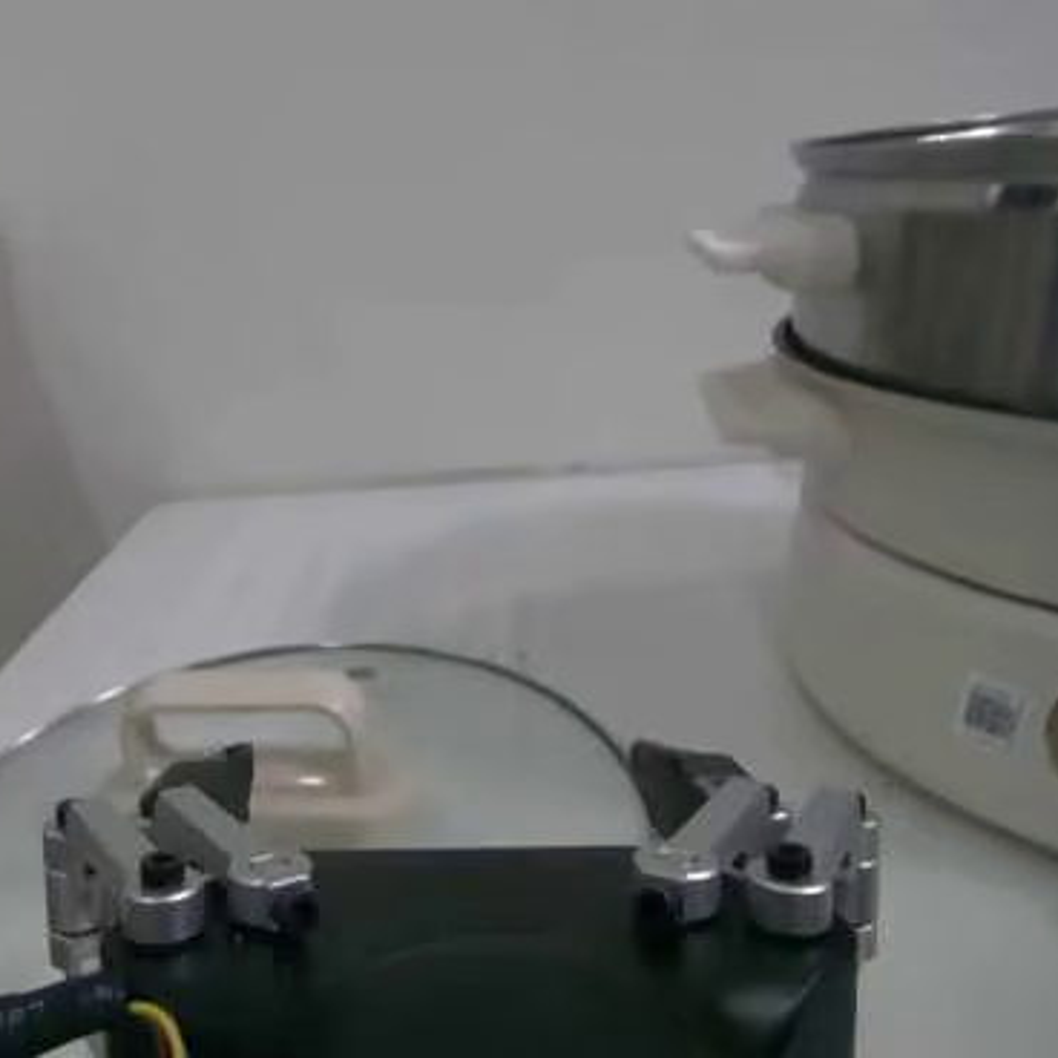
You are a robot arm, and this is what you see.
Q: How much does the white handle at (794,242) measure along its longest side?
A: Approx. 0.052 meters.
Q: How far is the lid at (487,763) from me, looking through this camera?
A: Approx. 0.374 meters.
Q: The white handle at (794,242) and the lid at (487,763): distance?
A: Approx. 0.218 meters.
